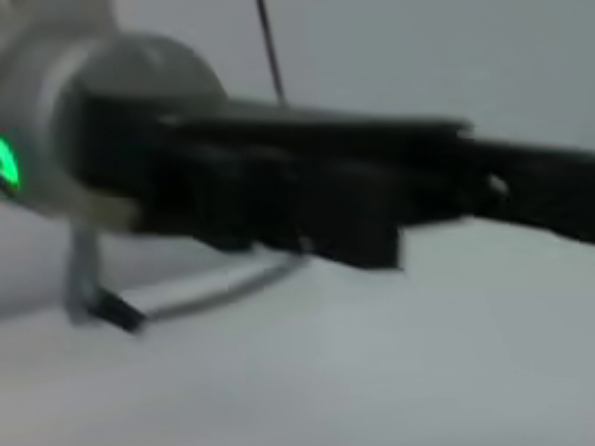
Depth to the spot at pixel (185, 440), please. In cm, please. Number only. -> 61.7
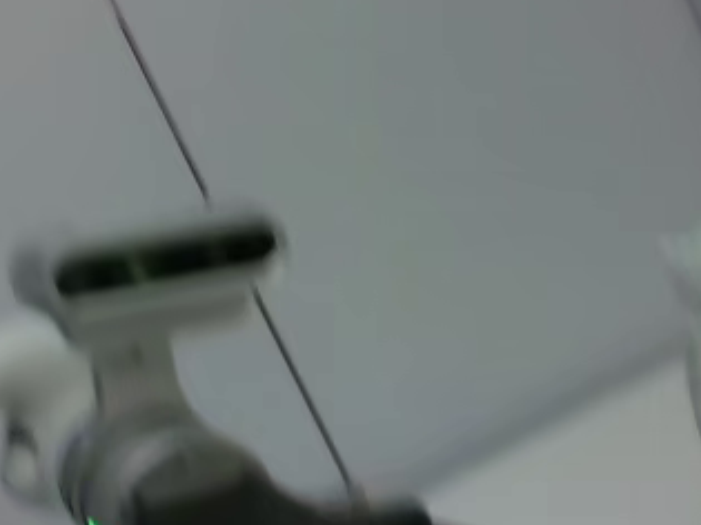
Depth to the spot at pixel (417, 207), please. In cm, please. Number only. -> 90.2
